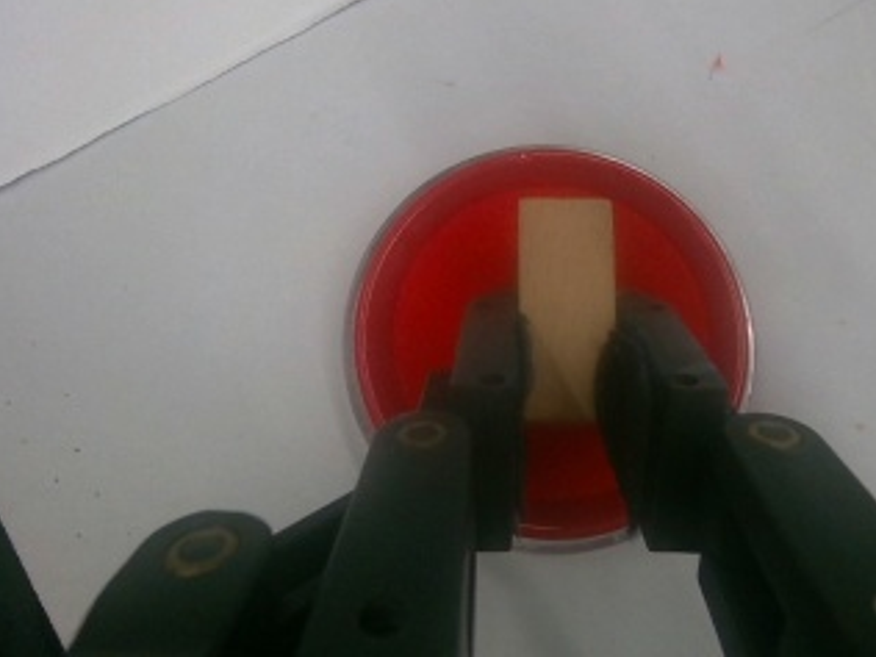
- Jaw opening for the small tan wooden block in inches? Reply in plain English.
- From the image, the width of the small tan wooden block is estimated at 0.6 inches.
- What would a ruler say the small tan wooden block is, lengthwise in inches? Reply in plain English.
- The estimate for the length of the small tan wooden block is 1.4 inches.
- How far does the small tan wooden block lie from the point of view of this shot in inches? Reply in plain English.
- The distance between the lens and the small tan wooden block is 3.7 inches.
